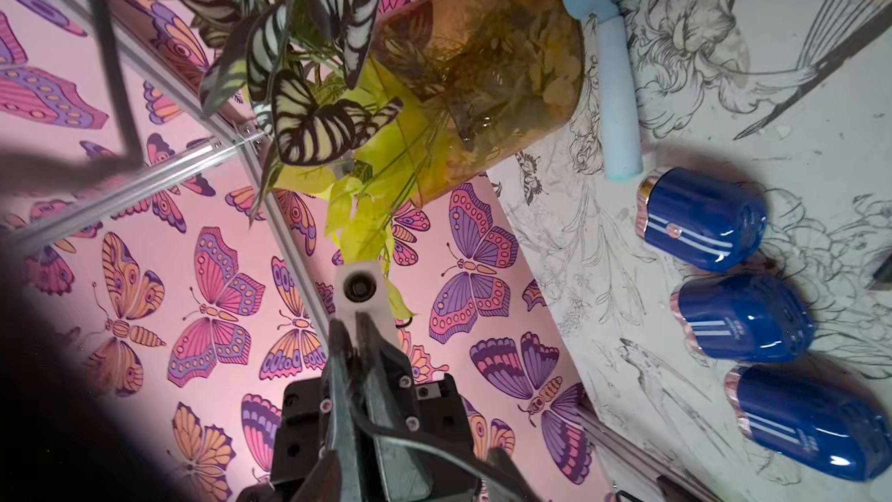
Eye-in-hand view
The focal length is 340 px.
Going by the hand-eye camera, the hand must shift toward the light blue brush up.
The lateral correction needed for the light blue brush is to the right.
